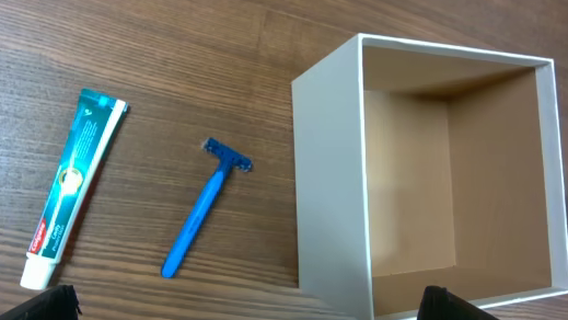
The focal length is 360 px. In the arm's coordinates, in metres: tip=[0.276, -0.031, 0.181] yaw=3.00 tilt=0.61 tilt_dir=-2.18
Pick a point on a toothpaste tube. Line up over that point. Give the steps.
Toothpaste tube: at (102, 110)
Where the gripper would land: (175, 240)
Offset right in the image ≈ -0.056 m
Offset up in the image ≈ 0.095 m
Image right, in the arm's axes = (cos(yaw), sin(yaw)) = (cos(3.00), sin(3.00)) = (-0.990, 0.141)
Image up, in the arm's axes = (-sin(yaw), cos(yaw)) = (-0.141, -0.990)
Move = offset right × image right + offset up × image up = -0.056 × (-0.990, 0.141) + 0.095 × (-0.141, -0.990) = (0.042, -0.102) m
Target = tip + move = (0.276, -0.031) + (0.042, -0.102) = (0.318, -0.133) m
Length of the move = √(0.042² + (-0.102)²) = 0.110 m
Already lined up (within 0.02 m)? 0.110 ≥ 0.02, so no
